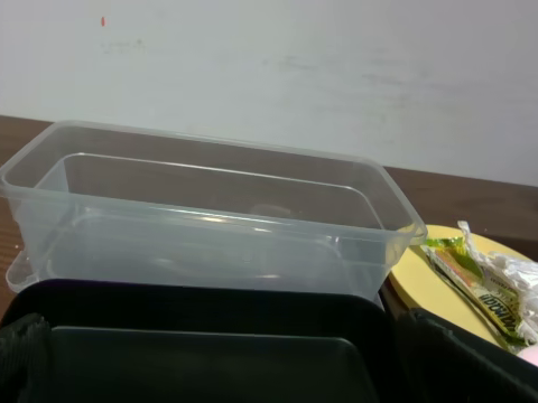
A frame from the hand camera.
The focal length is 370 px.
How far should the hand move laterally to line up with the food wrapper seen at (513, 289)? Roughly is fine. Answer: 26 centimeters to the right
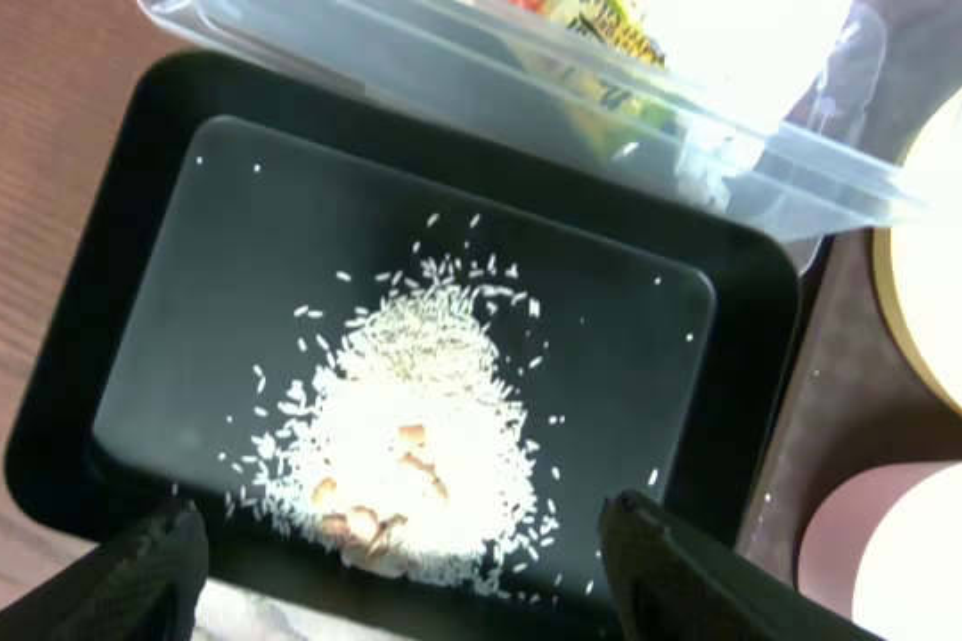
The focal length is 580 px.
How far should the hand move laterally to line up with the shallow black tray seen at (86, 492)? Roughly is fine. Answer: 13 centimeters to the left
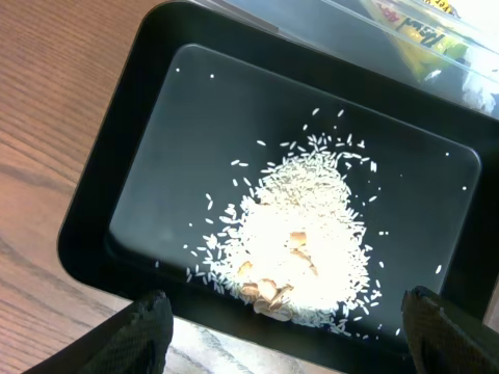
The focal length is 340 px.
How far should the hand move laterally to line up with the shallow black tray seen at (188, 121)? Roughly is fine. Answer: 7 centimeters to the left
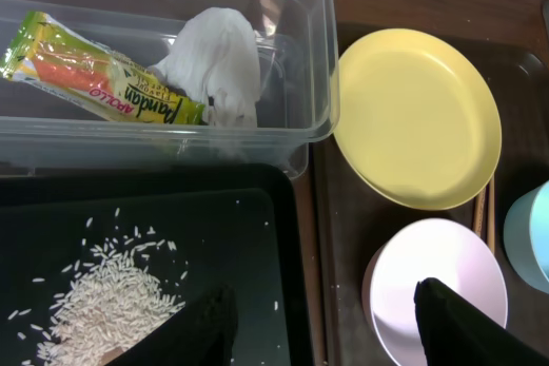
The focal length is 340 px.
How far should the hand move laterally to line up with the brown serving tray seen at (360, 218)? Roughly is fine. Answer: 3 centimeters to the right
